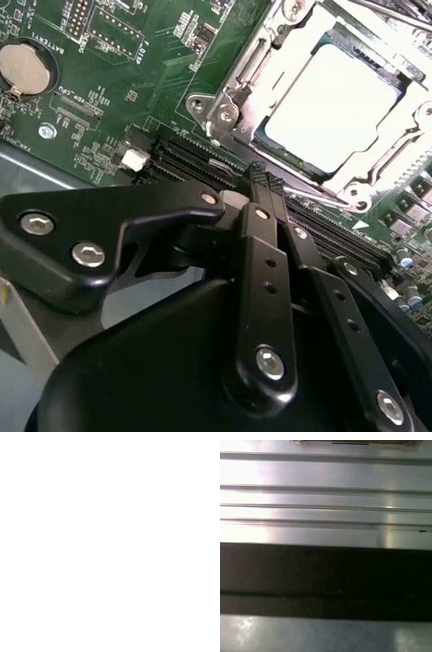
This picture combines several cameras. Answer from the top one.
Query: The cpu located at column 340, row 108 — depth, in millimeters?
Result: Roughly 141 mm.
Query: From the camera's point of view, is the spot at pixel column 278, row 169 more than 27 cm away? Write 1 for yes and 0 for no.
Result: 0
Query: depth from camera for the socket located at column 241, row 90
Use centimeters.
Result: Its depth is about 14.3 cm.
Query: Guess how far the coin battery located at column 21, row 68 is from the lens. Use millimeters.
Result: Its depth is about 143 mm.
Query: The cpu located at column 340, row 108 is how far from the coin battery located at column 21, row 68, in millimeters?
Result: Close to 129 mm.
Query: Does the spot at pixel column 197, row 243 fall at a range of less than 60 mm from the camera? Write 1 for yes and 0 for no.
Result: 0
